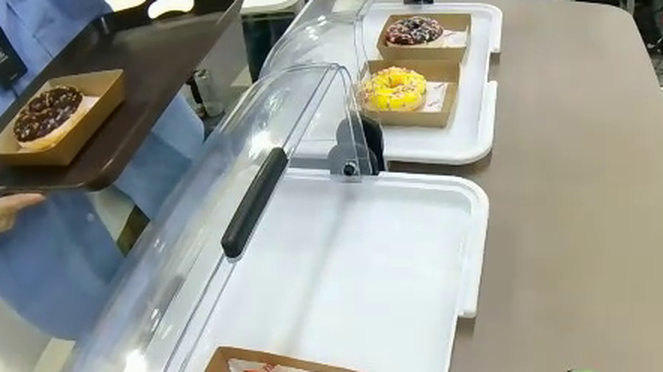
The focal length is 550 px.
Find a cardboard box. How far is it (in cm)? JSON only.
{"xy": [453, 21], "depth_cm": 87.3}
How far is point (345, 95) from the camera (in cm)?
53.1
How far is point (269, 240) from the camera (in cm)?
58.5
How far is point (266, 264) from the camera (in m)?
0.563
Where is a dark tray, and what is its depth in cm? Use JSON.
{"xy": [104, 42], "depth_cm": 56.1}
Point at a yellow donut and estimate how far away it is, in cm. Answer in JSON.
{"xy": [393, 89], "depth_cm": 72.1}
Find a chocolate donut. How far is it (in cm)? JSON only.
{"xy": [417, 29], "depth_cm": 82.7}
